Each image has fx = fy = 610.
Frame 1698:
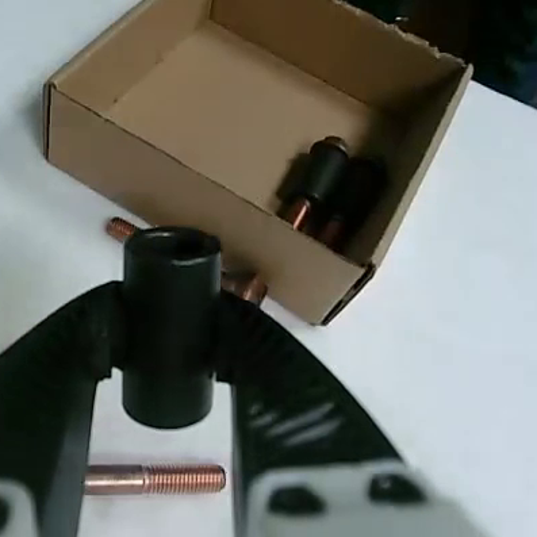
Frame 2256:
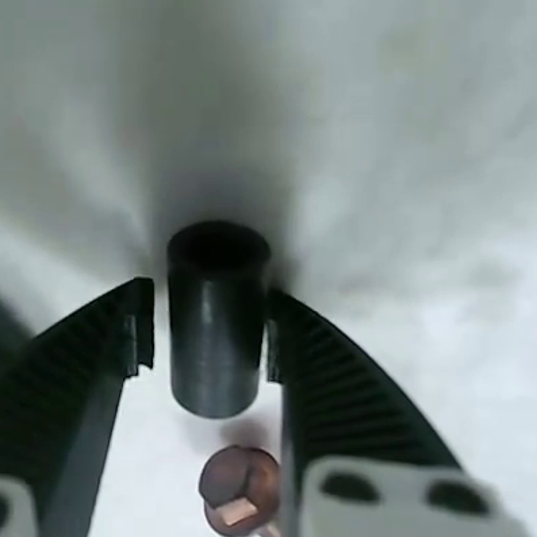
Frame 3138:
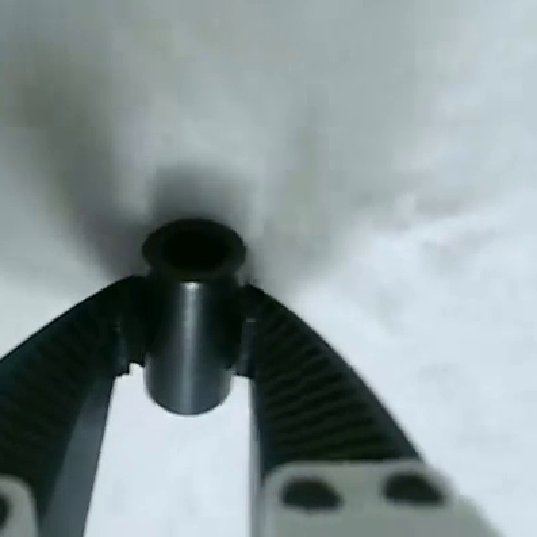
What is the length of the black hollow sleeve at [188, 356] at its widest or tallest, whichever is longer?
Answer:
41 millimeters.
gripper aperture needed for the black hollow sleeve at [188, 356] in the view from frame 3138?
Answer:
18 millimeters.
